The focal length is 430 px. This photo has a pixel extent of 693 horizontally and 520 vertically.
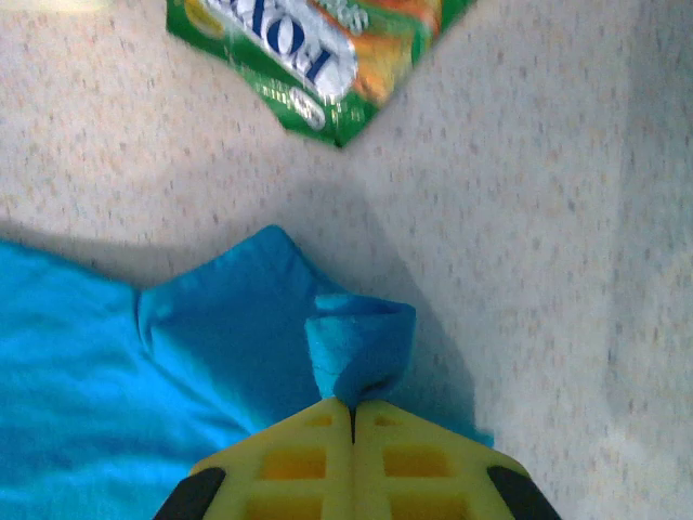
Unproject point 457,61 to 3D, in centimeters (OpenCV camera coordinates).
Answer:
(5.8, -10.8, 22.3)

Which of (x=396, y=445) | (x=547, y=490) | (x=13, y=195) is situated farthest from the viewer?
(x=13, y=195)

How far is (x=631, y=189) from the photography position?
0.213m

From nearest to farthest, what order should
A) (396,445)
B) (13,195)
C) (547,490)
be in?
(396,445)
(547,490)
(13,195)

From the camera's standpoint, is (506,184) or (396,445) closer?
(396,445)

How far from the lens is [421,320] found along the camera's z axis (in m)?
0.224

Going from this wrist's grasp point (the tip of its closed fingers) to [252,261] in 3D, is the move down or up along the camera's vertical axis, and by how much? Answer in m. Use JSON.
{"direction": "up", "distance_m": 0.036}

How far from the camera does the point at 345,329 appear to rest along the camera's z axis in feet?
0.290

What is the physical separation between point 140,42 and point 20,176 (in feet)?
0.351

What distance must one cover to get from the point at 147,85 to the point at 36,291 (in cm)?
13.6

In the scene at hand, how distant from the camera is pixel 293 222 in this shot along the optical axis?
0.232 meters

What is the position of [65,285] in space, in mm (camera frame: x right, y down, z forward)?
(-162, 12, 241)

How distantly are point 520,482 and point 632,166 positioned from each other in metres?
0.212

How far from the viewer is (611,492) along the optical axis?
0.699 feet

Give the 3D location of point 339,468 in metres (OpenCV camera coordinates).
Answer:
(-0.001, 0.030, 0.063)

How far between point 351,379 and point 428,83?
0.611 feet

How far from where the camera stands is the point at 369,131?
228mm

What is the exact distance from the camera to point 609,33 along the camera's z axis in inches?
8.46

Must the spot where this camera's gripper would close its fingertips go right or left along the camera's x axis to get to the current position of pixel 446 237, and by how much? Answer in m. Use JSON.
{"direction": "right", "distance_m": 0.050}

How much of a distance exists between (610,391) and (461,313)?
84 mm

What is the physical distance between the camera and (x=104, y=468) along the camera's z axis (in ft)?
0.773

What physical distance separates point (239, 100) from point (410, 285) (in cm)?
13.9

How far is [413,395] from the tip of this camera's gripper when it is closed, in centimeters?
14.0

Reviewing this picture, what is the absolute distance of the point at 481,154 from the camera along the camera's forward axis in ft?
0.726

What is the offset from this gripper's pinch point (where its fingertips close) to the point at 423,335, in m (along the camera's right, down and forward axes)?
(0.039, 0.003, 0.131)

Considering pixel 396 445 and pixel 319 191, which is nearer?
pixel 396 445
